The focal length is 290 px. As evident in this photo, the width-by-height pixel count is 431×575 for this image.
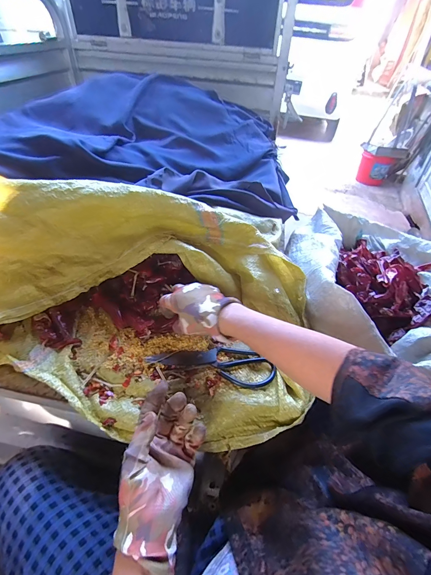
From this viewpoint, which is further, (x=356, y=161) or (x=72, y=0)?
(x=356, y=161)

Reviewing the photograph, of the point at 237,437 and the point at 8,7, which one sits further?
the point at 8,7

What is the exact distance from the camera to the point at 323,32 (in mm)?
2101

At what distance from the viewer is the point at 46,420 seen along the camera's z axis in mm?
474

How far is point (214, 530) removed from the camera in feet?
1.17

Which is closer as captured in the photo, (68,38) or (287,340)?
(287,340)

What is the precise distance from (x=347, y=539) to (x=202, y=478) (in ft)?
1.34

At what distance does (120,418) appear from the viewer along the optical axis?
39.4 centimetres

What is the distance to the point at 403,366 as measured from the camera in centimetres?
30.2

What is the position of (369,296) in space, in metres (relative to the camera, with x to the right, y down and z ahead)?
(0.317, 0.018, 0.595)

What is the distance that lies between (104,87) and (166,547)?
1061mm

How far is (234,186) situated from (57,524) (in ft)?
2.14

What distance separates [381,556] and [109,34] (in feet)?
5.48

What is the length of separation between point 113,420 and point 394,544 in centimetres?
32.6

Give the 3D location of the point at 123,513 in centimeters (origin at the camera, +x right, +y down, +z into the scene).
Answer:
(-8.9, 21.9, 28.0)

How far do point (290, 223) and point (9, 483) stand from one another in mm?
1697

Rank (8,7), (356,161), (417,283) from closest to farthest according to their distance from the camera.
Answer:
(417,283) < (8,7) < (356,161)

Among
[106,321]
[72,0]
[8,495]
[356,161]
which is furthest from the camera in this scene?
[356,161]

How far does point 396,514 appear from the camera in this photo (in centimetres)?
22.4

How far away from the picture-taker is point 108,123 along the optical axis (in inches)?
30.90

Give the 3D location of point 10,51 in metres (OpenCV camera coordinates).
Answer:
(-0.691, -0.794, 0.975)

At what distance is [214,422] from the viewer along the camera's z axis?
0.39m

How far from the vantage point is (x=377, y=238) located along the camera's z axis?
2.725 ft
